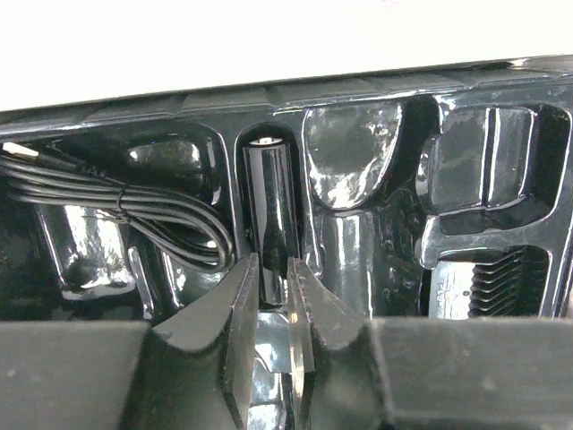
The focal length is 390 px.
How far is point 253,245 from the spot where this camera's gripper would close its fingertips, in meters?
0.013

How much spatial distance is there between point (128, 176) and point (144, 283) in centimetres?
4.8

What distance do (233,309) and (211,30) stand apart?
8.4cm

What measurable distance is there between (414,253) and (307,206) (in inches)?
2.13

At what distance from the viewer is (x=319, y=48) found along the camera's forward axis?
0.124 metres

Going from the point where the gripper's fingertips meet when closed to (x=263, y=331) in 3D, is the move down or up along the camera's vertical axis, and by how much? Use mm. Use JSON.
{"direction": "down", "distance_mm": 34}

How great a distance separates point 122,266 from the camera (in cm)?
18.7

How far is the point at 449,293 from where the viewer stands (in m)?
0.180

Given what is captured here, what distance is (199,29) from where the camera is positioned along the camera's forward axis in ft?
0.385

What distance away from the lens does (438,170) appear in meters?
0.166

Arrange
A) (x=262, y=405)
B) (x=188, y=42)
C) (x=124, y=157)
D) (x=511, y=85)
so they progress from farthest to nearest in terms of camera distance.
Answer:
(x=262, y=405), (x=124, y=157), (x=511, y=85), (x=188, y=42)

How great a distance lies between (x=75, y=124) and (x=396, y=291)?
15.6 centimetres

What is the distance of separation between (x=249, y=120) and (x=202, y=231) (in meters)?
0.052

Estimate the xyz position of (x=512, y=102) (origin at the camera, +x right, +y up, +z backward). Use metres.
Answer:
(0.085, 0.042, -0.146)

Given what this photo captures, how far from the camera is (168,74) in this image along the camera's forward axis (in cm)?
12.0

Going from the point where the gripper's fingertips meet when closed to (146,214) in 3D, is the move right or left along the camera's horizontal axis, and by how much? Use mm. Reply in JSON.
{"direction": "left", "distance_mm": 53}

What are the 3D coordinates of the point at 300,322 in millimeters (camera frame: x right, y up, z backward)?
(3, -25, -89)

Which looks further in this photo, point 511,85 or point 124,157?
point 124,157

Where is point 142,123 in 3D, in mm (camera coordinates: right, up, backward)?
(-50, 32, -132)

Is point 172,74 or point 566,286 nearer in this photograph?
point 172,74

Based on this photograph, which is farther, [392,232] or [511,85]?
[392,232]

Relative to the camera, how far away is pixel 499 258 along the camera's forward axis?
0.174 metres

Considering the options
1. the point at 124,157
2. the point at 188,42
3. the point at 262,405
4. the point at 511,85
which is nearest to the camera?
the point at 188,42

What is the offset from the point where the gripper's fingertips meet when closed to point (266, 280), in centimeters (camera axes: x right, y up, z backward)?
(-0.2, -0.9, -1.3)

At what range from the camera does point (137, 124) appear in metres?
0.131

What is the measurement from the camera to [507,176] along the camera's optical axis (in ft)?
0.551

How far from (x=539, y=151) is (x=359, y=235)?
8.3 cm
